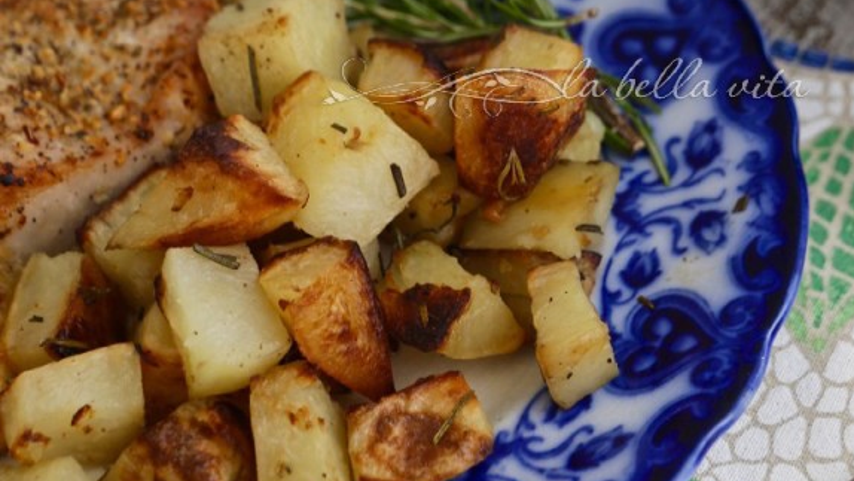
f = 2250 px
Question: How far away from the viewer does the roasted potato cube near <214, 192> sit in m? Roughly is fine. Format: JSON
Answer: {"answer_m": 0.41}

Question: How far is the spot at pixel <24, 210> from me, looking through this camera in m? Roughly is fine. Format: JSON
Answer: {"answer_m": 0.43}

Question: Work out which of the spot at pixel <833, 171> and the spot at pixel <200, 378> is closer to the camera. Format: JSON
Answer: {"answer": "spot at pixel <200, 378>"}

Question: Tell me how far it is between the roasted potato cube near <214, 192> and the spot at pixel <833, 171>. Measure in m. Roughly is fine. Format: JSON
Answer: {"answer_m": 0.13}

Question: Compute the depth of the spot at pixel <451, 154> in camera coordinates. Measure in m. Roughly is fine. Format: JSON
Answer: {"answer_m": 0.45}

Question: The spot at pixel <24, 210> from the spot at pixel <451, 154>, distance in m? Roughly is fine. Format: JSON
Answer: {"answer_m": 0.08}

